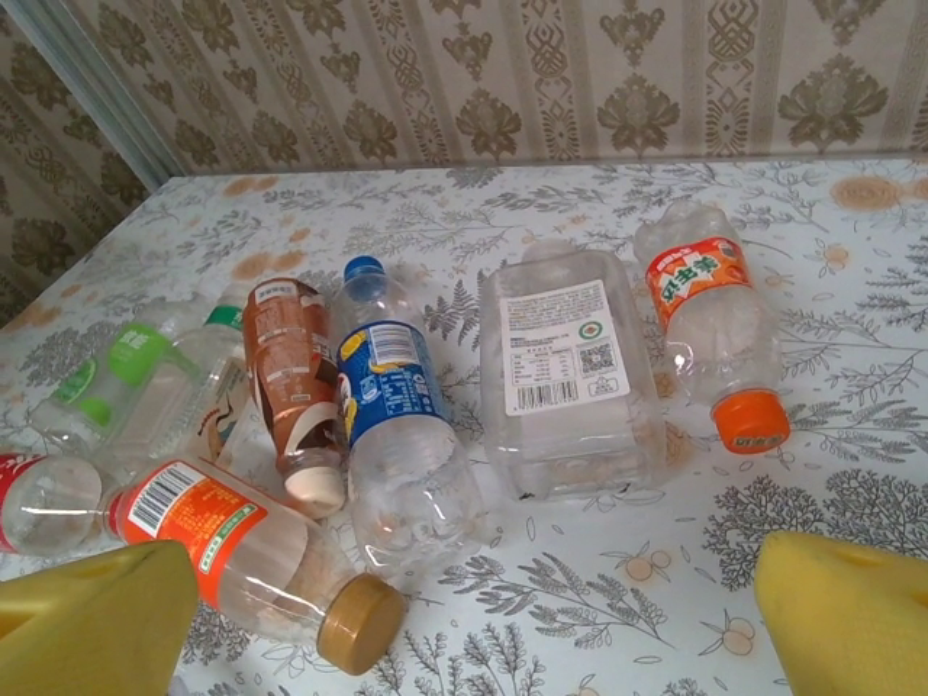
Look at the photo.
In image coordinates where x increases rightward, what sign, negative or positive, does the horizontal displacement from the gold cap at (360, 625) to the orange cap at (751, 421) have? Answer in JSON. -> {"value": "positive"}
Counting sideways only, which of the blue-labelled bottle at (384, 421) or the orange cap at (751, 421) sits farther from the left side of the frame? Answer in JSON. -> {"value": "the orange cap"}
